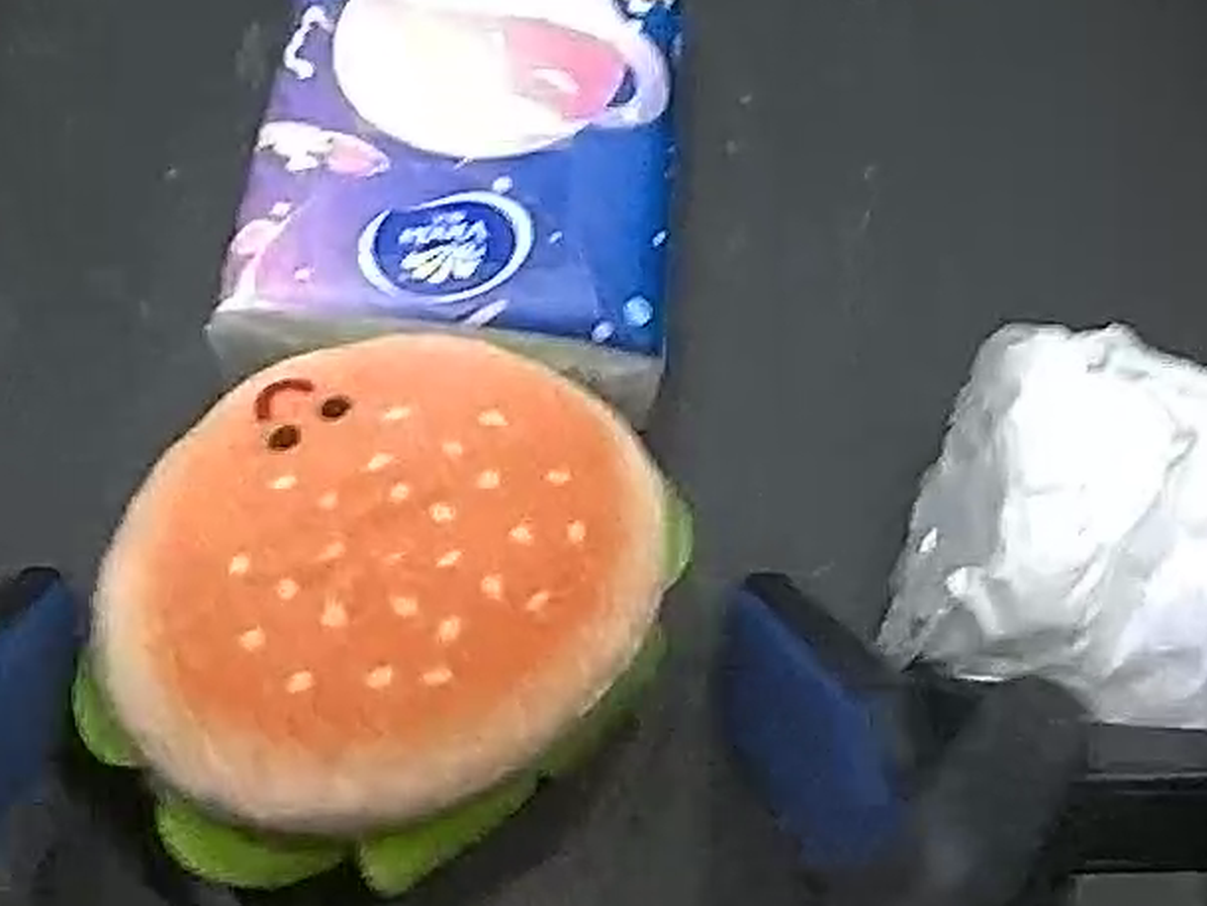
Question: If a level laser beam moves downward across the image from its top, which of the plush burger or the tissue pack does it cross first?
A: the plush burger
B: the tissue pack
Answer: B

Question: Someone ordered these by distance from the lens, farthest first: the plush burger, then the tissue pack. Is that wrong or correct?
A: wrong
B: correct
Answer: A

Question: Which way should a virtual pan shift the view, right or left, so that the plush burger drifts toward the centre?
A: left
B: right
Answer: A

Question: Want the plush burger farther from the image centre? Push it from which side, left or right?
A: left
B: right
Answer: B

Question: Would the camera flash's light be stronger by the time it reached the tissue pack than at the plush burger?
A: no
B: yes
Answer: A

